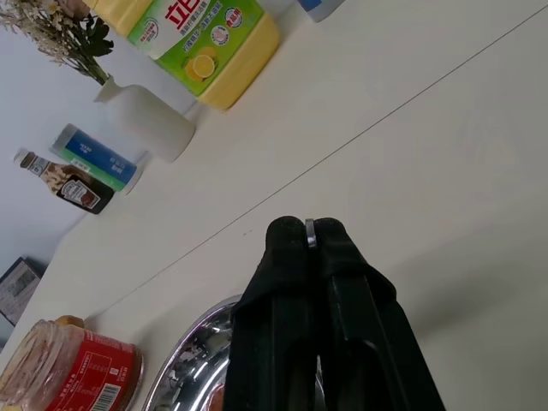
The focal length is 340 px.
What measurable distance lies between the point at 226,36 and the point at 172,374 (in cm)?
37.6

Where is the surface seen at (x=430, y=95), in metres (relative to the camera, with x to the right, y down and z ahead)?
(0.098, -0.067, 0.201)

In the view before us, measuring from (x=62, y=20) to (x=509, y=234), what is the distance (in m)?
0.509

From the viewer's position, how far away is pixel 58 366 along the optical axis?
0.758ft

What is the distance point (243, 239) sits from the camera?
0.266 metres

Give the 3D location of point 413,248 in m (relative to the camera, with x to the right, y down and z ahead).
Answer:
(0.066, 0.020, 0.154)

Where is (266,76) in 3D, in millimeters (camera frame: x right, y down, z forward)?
(-3, -165, 429)

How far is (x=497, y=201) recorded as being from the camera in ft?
0.449

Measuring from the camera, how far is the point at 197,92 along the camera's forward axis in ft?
1.443

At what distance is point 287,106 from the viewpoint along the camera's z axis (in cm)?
34.0

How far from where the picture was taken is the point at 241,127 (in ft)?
1.306

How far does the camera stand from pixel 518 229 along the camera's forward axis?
126 millimetres

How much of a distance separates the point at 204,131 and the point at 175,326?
31.2 centimetres

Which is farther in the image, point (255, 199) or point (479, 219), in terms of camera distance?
point (255, 199)

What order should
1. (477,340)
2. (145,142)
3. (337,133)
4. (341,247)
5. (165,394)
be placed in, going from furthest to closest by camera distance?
(145,142), (337,133), (165,394), (477,340), (341,247)

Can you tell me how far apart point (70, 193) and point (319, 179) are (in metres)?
0.655

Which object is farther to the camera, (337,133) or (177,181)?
(177,181)

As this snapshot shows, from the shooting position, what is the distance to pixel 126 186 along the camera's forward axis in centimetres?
63.1

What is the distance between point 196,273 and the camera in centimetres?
29.1

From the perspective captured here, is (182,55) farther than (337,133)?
Yes

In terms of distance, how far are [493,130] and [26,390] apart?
31.7cm

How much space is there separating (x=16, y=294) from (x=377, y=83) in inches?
50.69

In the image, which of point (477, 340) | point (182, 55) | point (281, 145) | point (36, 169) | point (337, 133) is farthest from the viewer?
point (36, 169)
